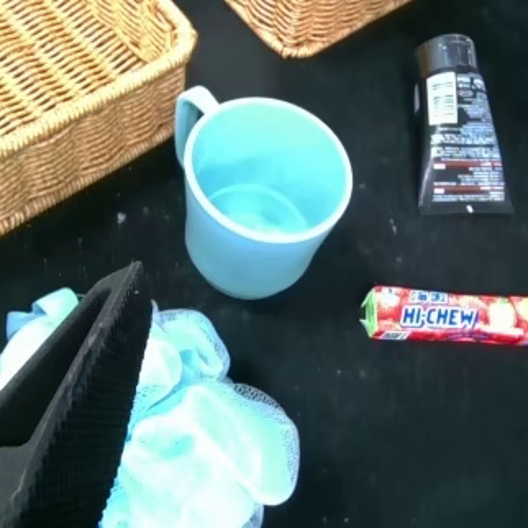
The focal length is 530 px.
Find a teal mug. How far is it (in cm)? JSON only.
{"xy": [259, 153], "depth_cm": 28.6}
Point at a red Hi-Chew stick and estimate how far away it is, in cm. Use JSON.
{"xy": [409, 314], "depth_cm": 31.7}
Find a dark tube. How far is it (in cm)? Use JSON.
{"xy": [461, 179], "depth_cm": 37.6}
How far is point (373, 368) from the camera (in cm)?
31.9
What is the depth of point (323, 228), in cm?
24.2
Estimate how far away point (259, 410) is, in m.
0.211
